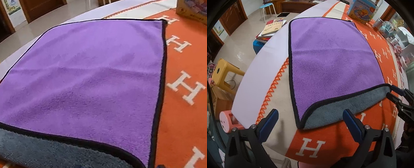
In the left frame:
measured depth of the spot at pixel <9, 52> (centimeters): 210.0
closest to lens, the spot at pixel <197, 66> or the spot at pixel <36, 134>: spot at pixel <36, 134>
which farther the towel at pixel <88, 78> vs the spot at pixel <129, 36>: spot at pixel <129, 36>
sensor-to-spot at pixel <143, 45> distance (centimeters): 27.0
distance from camera to the spot at pixel <128, 113> (centimeters): 18.0
